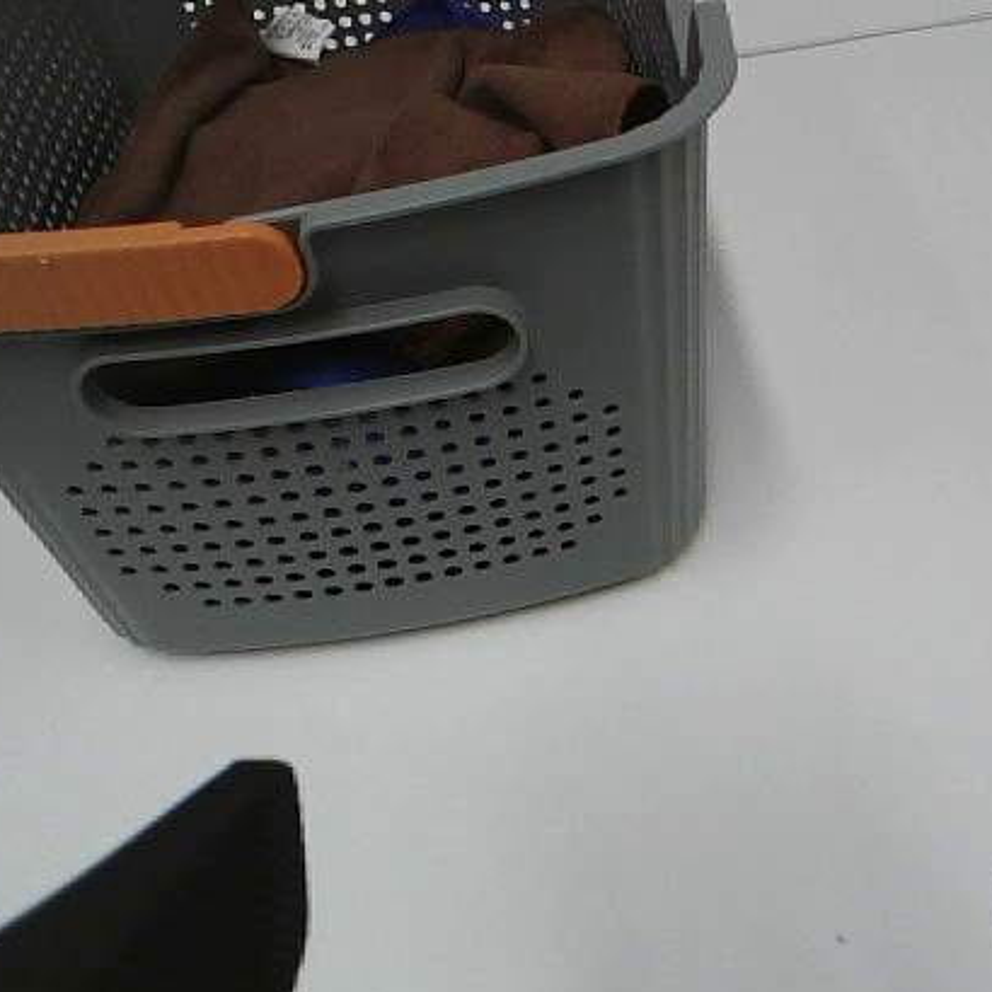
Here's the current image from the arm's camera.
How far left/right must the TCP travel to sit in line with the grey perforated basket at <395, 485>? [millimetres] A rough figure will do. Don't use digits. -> Left: seventy-eight millimetres.
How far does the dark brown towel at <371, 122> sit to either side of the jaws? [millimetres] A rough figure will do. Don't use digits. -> Left: ninety-five millimetres.
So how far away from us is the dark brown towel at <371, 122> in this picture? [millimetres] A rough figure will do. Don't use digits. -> Four hundred twenty-three millimetres.
